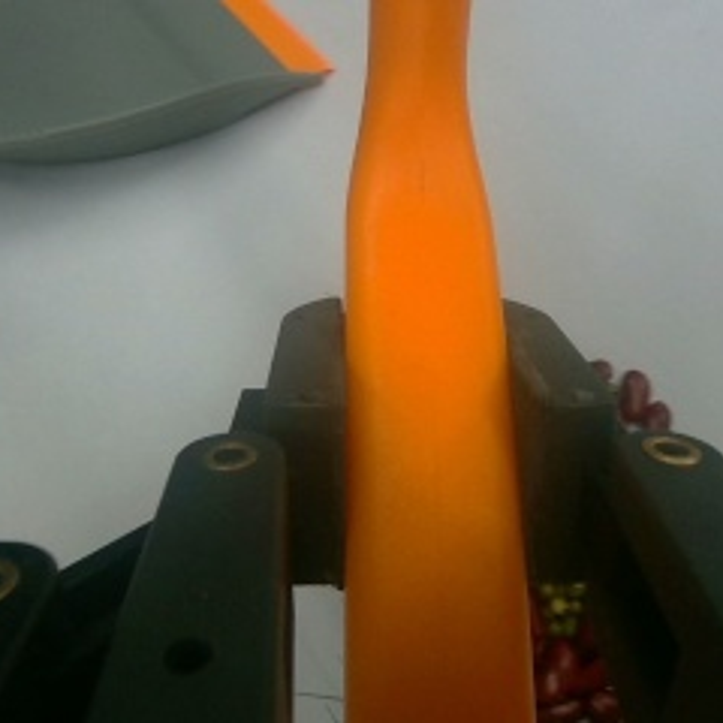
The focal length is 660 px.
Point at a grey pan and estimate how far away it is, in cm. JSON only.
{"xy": [4, 79], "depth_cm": 24.8}
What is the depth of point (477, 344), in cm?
7.4
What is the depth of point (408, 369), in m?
0.072
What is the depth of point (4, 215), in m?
0.225
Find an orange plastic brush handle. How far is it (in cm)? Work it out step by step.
Pixel: (438, 597)
Edge pixels: (347, 361), (504, 361)
Size in the image = 504 − 347 = 157 px
Real size ≈ 1.8 cm
Distance from the camera = focal length × real size / size in the image = 660 × 1.8 / 157 = 7.6 cm
